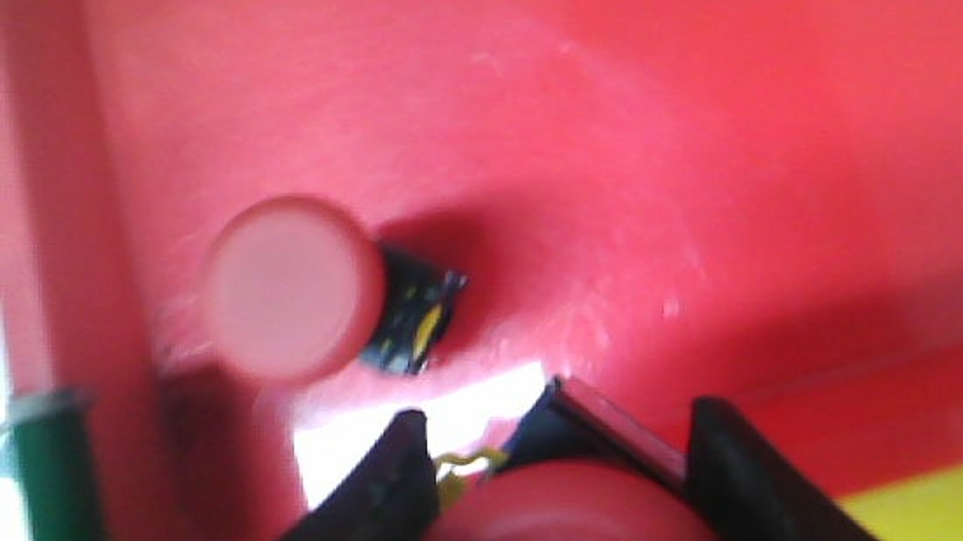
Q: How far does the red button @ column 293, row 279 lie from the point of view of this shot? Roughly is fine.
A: Its depth is about 0.17 meters.
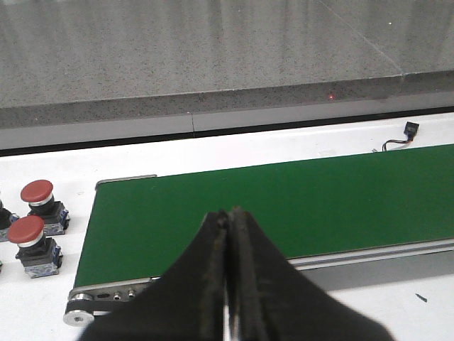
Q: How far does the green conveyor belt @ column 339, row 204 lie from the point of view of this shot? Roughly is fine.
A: Its depth is about 0.41 meters.
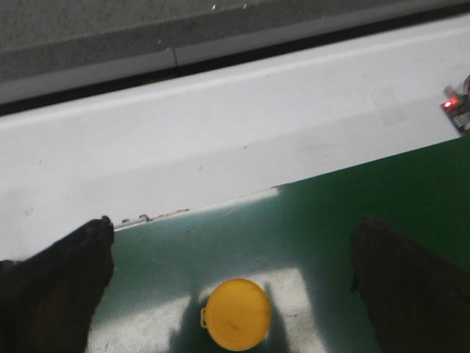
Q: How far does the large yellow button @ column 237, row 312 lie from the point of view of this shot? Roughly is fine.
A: Its depth is about 0.19 meters.
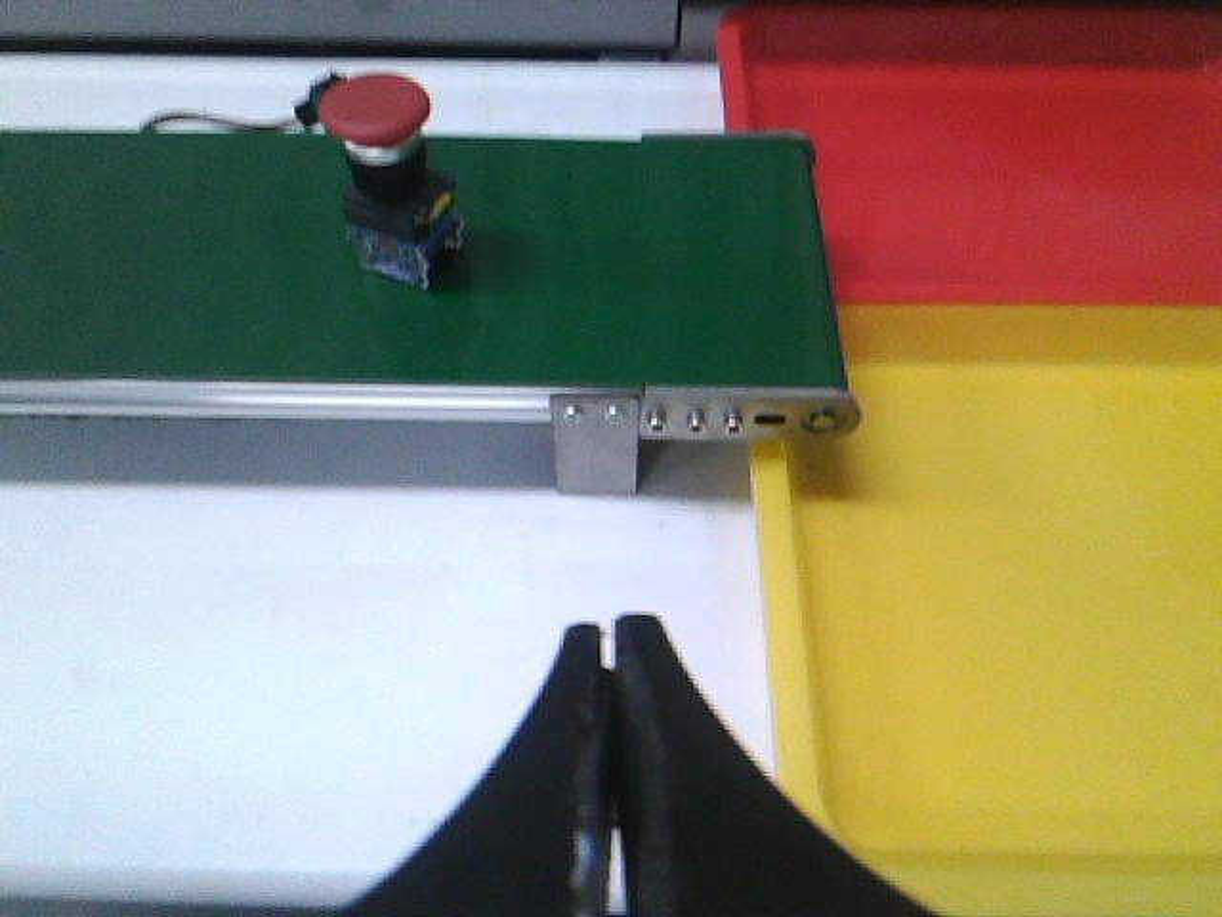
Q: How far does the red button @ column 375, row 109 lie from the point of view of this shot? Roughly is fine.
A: Its depth is about 0.33 meters.
